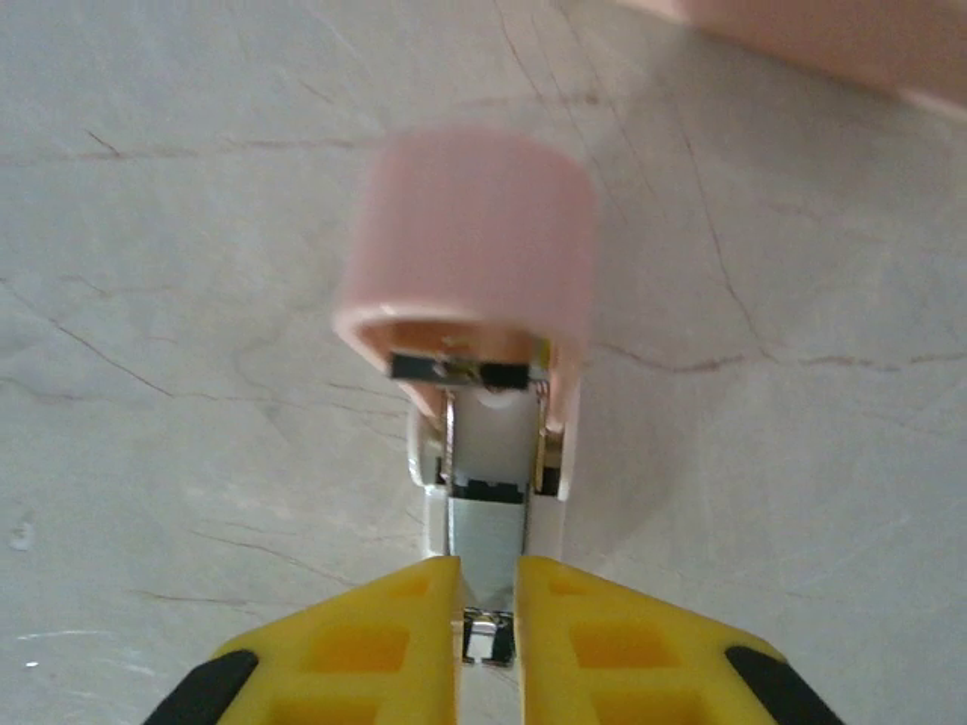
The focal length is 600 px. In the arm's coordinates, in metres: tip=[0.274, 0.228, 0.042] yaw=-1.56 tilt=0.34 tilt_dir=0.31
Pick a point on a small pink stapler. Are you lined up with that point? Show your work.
Small pink stapler: pixel (464, 301)
Where the gripper would land: (492, 557)
Error right in the image ≈ 0.003 m
Error up in the image ≈ 0.046 m
Image right, in the arm's axes = (cos(yaw), sin(yaw)) = (cos(-1.56), sin(-1.56)) = (0.011, -1.000)
Image up, in the arm's axes = (-sin(yaw), cos(yaw)) = (1.000, 0.011)
Move = error right × image right + error up × image up = 0.003 × (0.011, -1.000) + 0.046 × (1.000, 0.011) = (0.046, -0.002) m
New position = tip + move = (0.274, 0.228) + (0.046, -0.002) = (0.320, 0.226) m
Distance to move = √(0.046² + (-0.002)²) = 0.046 m
Lined up (within 0.02 m)? 0.046 ≥ 0.02, so no
